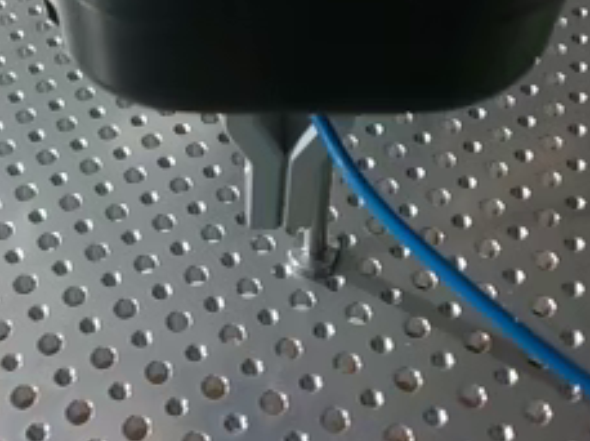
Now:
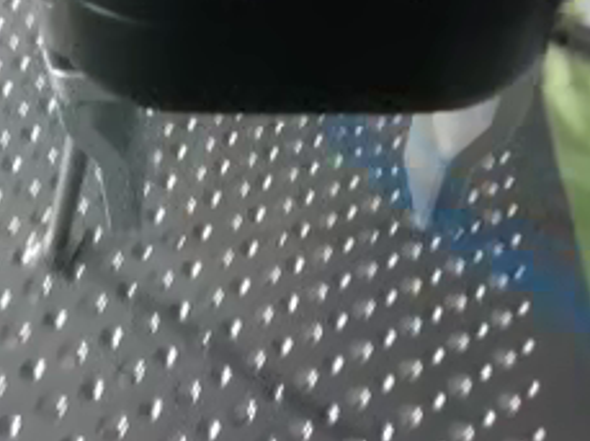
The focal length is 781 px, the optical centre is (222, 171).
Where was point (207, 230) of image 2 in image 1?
[467, 221]
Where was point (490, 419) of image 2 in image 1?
out of view
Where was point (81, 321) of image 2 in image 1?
[349, 329]
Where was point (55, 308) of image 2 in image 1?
[323, 318]
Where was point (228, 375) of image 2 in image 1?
[513, 375]
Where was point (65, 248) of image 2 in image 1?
[323, 255]
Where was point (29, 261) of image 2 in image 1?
[291, 273]
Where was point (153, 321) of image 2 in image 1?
[423, 322]
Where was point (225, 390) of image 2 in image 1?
[512, 392]
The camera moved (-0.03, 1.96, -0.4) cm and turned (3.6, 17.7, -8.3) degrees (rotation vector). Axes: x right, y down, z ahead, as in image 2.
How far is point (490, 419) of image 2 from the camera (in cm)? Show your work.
In image 1: out of view, so can't triangulate
Depth ~ 29.1 cm
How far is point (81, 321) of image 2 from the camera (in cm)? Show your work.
In image 1: (349, 329)
Lens distortion: small
Without the rotation = (349, 329) rotated by (-3.6, -17.7, 8.3) degrees = (78, 381)
Parallax in y = 381 - 321 = 60 px
Pixels from centre = 381 - 171 = 210 px
Depth = (focal length * move down - pixels from centre * move ahead) / parallax = (781 * 1.96 - 210 * (-0.4)) / 60 = (1530.76 - (-84)) / 60 = 1614.76 / 60 = 26.9 cm
